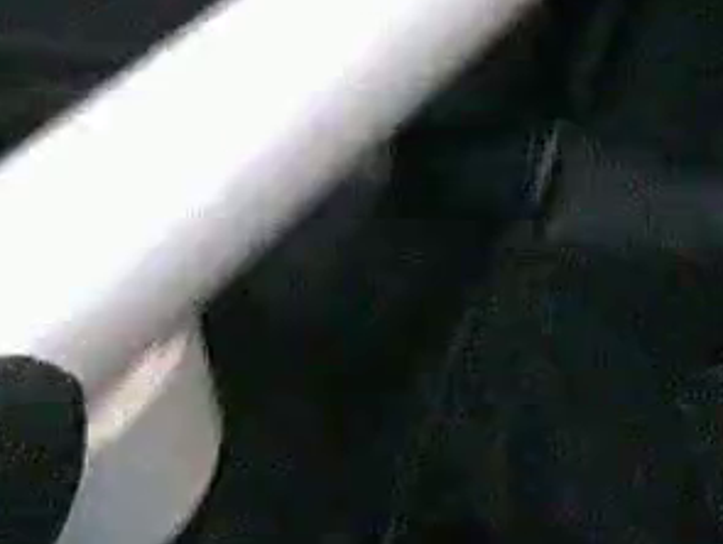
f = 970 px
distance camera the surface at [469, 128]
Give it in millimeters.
roughly 250 millimeters
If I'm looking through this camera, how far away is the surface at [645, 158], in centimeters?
roughly 23.3 centimeters
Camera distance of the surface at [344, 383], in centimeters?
roughly 19.4 centimeters
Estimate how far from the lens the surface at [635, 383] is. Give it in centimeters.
roughly 18.8 centimeters
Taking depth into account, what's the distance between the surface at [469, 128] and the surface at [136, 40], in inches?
roughly 4.0 inches
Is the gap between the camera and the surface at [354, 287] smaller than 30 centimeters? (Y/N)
Y
